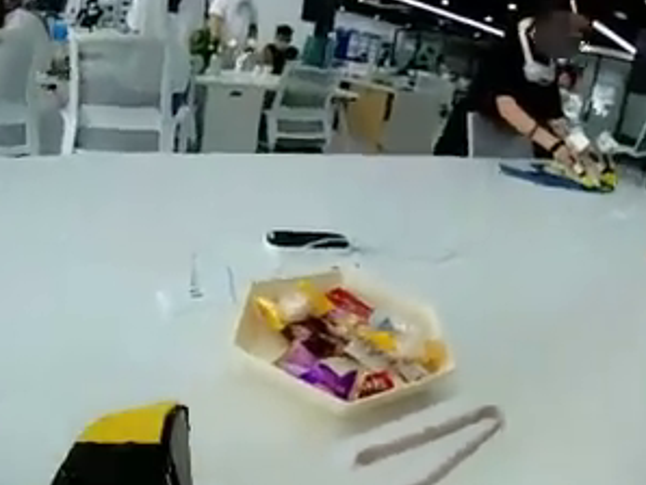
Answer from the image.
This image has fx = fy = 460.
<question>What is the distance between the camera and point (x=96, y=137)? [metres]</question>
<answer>1.721 m</answer>
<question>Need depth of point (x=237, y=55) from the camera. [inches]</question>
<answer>144.5 in</answer>
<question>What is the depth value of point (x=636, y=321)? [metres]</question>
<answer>0.540 m</answer>
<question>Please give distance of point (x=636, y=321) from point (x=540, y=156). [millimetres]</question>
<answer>1216 mm</answer>
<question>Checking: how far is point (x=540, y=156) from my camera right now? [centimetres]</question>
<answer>159.8 cm</answer>
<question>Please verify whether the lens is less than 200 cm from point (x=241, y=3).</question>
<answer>No</answer>
